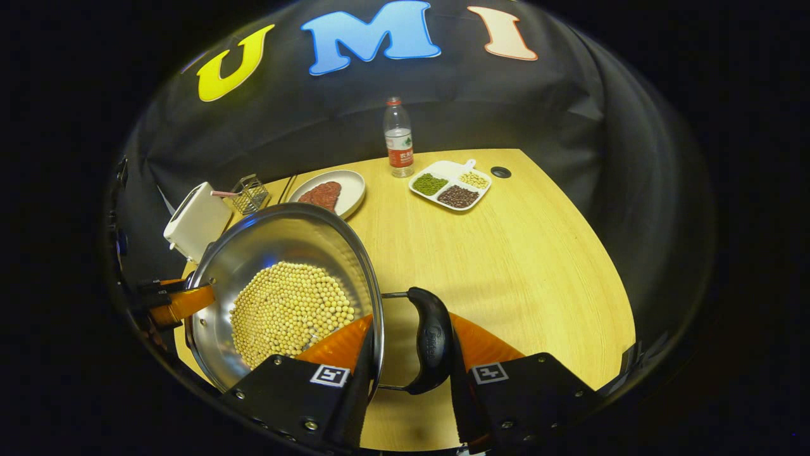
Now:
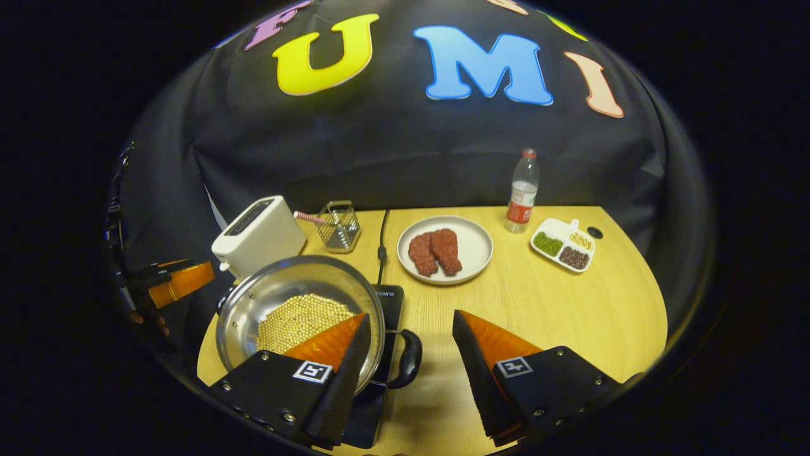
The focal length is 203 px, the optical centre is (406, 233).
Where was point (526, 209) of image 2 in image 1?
[401, 153]
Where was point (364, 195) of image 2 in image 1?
[272, 167]
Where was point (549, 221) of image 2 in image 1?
[439, 163]
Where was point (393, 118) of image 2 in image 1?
[283, 99]
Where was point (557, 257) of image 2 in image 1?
[435, 196]
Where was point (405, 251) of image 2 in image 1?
hidden
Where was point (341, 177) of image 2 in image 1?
[253, 155]
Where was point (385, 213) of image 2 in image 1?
[290, 178]
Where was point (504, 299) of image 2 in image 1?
[368, 240]
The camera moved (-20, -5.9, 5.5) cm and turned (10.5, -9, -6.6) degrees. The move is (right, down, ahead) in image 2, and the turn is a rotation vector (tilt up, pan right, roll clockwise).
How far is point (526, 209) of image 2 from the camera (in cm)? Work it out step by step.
Match in image 1: (401, 153)
Lens distortion: too large to triangulate
Depth by eye ~ 41.8 cm
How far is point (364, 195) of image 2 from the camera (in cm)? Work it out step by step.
Match in image 1: (272, 167)
Lens distortion: too large to triangulate
Depth by eye ~ 58.6 cm
